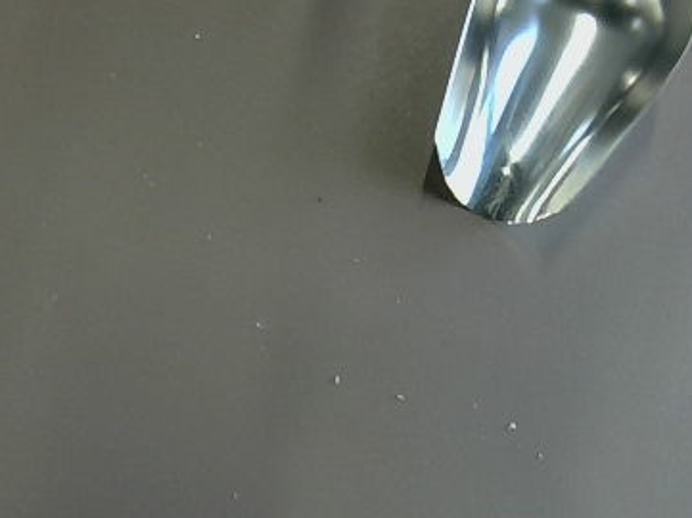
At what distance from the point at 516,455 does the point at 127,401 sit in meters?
0.17

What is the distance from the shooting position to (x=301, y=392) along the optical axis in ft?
1.27

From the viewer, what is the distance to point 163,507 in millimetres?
374

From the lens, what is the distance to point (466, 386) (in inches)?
15.24

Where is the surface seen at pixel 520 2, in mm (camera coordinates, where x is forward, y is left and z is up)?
(407, -79, 116)

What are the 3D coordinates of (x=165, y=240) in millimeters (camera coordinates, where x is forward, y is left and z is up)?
(404, 80, 8)

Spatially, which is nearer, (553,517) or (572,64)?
(553,517)

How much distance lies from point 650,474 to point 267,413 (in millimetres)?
171

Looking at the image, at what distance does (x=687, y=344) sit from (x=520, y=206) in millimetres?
99

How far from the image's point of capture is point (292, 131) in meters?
0.42

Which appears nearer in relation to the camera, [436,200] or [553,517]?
[553,517]

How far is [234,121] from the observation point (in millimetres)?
419

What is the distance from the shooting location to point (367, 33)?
1.413ft

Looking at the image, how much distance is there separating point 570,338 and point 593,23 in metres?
0.14

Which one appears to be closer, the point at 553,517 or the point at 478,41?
the point at 553,517

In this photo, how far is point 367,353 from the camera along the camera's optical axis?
391 millimetres

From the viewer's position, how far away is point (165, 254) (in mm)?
403

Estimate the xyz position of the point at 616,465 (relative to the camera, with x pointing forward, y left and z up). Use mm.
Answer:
(378, -119, -91)

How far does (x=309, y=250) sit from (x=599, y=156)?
136 mm

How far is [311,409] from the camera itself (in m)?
0.39

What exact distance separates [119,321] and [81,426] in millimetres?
48
